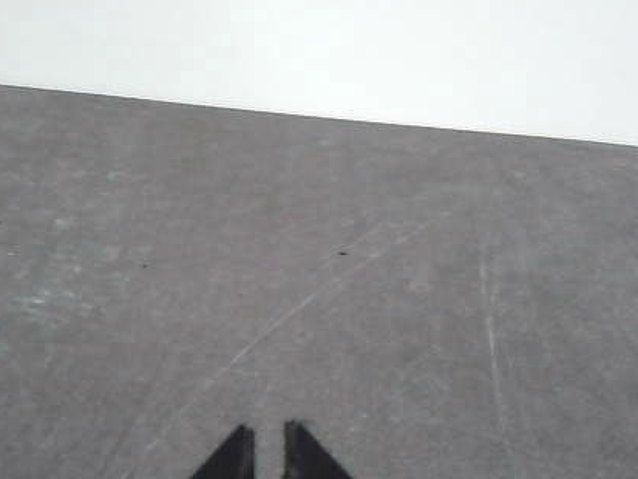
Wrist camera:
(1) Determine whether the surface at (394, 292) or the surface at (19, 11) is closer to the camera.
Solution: the surface at (394, 292)
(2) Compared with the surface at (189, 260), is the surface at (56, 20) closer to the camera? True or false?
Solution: false
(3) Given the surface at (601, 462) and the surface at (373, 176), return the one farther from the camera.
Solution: the surface at (373, 176)
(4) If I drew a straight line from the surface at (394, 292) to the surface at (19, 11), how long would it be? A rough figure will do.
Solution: about 46 centimeters
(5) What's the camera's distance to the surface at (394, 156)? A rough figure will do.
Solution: about 65 centimeters
